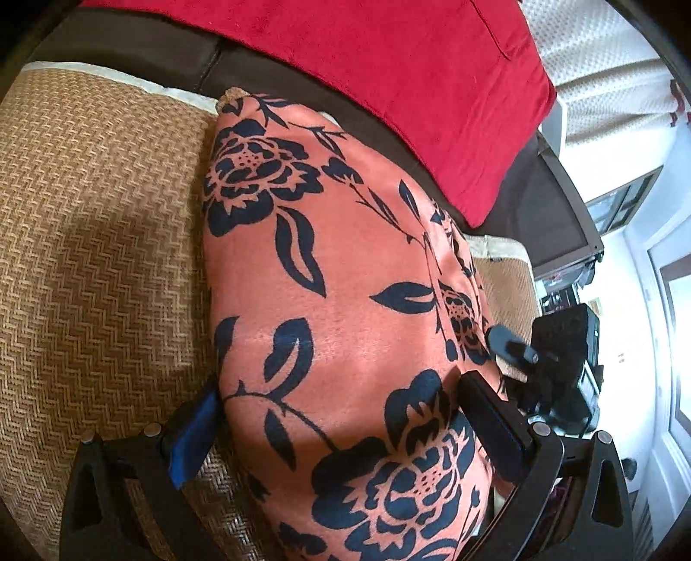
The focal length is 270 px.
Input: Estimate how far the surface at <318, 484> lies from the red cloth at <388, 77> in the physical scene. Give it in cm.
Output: 40.9 centimetres
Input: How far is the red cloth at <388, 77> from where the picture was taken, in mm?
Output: 263 millimetres
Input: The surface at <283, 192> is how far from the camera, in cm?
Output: 10.3 centimetres
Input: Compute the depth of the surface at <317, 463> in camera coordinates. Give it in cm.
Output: 7.6 centimetres
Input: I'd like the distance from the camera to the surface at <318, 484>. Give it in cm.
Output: 7.3 centimetres
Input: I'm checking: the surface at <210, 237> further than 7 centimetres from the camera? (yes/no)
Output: yes
